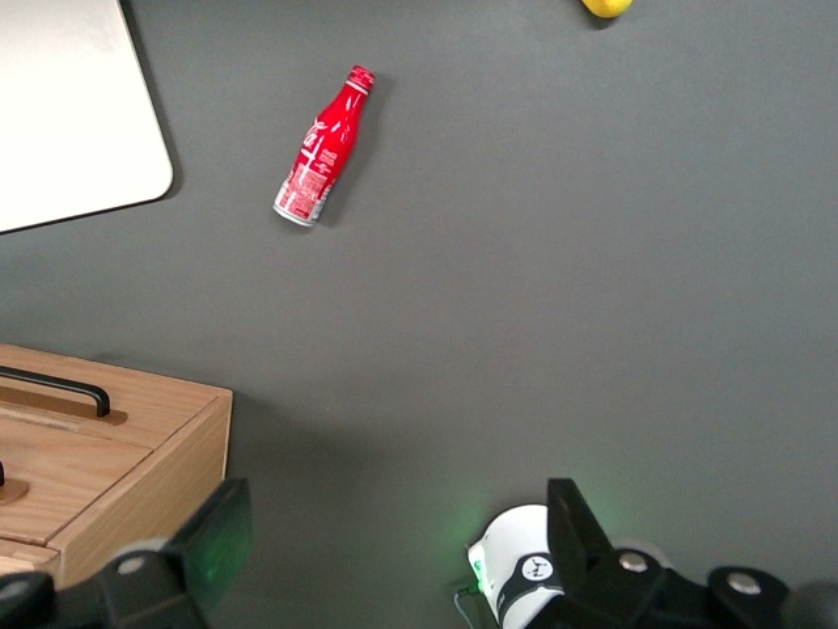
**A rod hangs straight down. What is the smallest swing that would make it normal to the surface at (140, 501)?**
roughly 88°

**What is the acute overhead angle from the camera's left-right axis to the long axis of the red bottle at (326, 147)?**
roughly 61°

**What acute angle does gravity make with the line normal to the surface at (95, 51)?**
roughly 0°

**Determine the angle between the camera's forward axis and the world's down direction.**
roughly 15°

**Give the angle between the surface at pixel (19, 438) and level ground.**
roughly 87°

